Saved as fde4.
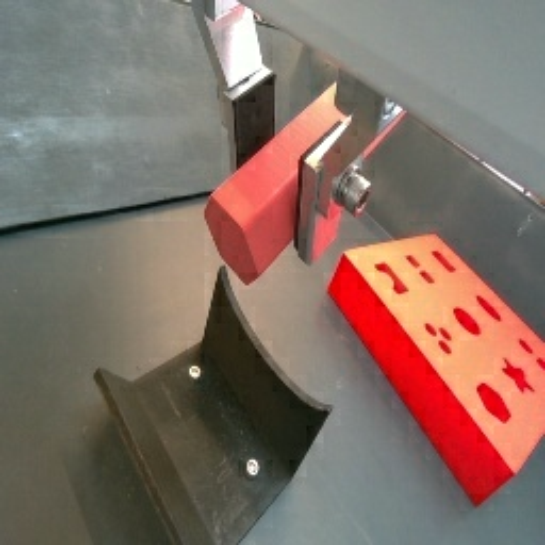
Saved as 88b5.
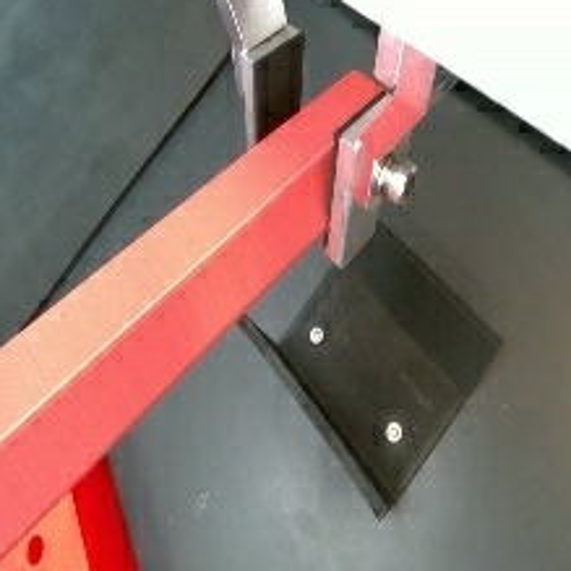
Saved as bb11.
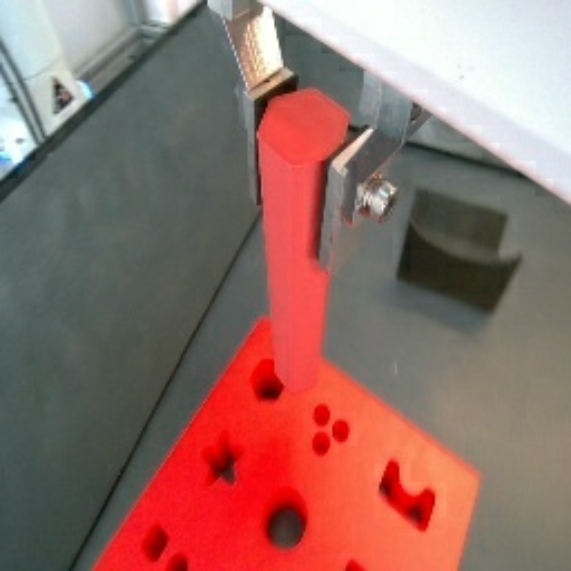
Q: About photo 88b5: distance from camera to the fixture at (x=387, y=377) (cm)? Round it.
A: 29cm.
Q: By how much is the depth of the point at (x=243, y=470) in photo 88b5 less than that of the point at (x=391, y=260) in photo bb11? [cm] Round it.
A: 16cm.
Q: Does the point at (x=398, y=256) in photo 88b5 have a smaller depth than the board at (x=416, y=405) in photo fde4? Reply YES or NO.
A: YES.
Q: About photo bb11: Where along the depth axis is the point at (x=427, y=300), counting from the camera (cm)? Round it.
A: 44cm.
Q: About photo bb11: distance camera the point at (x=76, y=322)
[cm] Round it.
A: 34cm.
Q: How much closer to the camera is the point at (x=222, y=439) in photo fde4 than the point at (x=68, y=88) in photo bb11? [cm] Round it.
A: 25cm.
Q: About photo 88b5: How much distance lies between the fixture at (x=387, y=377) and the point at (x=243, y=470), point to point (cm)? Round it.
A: 12cm.
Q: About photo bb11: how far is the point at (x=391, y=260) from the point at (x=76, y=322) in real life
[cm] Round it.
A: 38cm.
